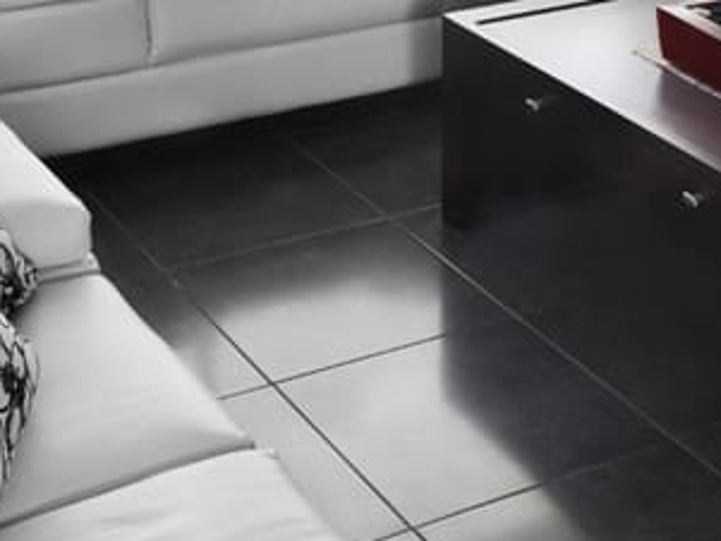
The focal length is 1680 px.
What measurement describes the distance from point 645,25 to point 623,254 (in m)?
0.50

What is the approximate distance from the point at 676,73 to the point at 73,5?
134cm

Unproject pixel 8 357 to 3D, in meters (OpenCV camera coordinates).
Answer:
(-0.43, 0.11, 2.13)

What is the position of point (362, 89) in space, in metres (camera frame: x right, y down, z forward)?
(0.01, -0.44, 4.15)

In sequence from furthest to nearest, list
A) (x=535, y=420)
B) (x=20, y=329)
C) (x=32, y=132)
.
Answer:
(x=32, y=132)
(x=535, y=420)
(x=20, y=329)

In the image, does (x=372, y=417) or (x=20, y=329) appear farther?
(x=372, y=417)

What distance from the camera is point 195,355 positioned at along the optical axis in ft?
10.4

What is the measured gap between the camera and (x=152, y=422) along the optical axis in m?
2.19

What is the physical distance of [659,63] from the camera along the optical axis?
3263 millimetres

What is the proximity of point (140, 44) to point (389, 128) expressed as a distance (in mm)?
671

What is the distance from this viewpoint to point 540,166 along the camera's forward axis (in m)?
3.37

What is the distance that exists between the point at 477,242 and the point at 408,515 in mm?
998

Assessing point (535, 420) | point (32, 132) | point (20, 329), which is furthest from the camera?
point (32, 132)

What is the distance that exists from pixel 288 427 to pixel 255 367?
22cm

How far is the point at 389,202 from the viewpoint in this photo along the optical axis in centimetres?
378

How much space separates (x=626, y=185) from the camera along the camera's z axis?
10.1ft

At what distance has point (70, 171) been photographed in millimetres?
3946

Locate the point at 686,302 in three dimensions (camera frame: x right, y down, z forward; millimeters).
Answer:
(643, 63, 3272)

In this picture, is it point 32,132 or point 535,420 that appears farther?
point 32,132

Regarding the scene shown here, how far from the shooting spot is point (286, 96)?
13.3 ft

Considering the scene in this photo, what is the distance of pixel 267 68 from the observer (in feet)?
13.1

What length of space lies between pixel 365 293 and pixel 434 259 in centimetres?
20
